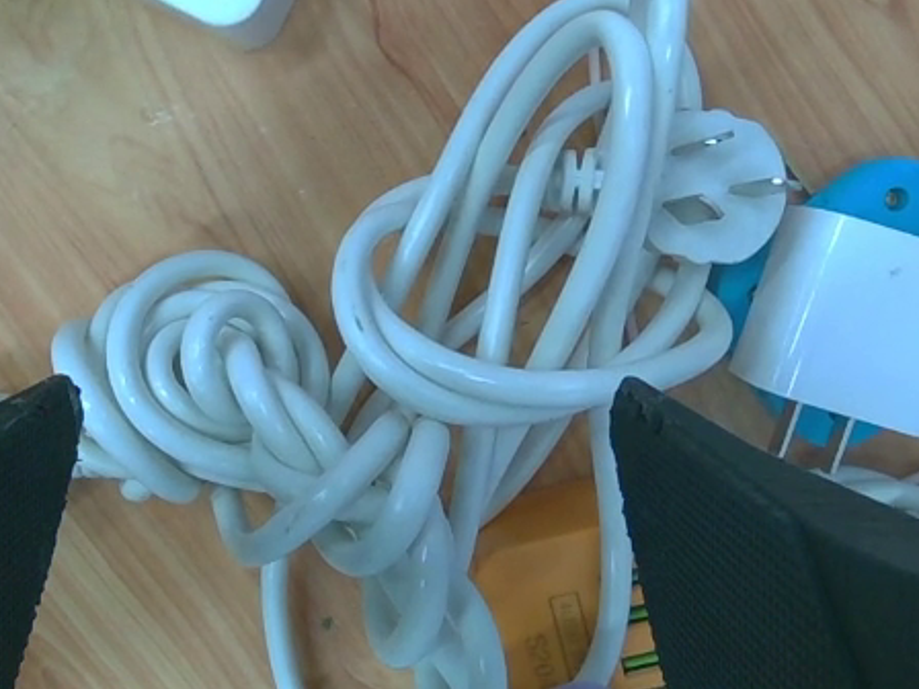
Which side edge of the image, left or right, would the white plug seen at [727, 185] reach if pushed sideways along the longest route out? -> Left.
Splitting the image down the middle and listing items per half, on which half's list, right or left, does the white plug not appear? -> Left.
